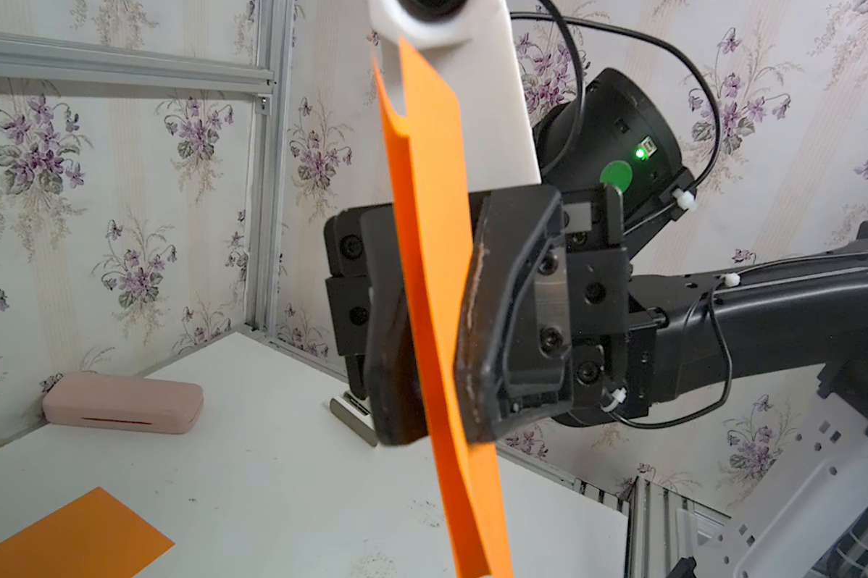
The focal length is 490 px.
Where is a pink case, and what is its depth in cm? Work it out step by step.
Position in the image: (89, 400)
Endpoints: (120, 428), (125, 376)
Size in the image = √((125 − 120)² + (428 − 376)²) = 52 px
Physical size ≈ 6.8 cm
Distance from the camera = focal length × physical size ÷ size in the image = 490 × 6.8 ÷ 52 = 64.1 cm
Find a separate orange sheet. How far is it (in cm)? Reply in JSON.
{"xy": [80, 553], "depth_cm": 47.3}
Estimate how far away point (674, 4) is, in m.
0.593
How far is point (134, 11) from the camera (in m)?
0.571
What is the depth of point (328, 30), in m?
0.737
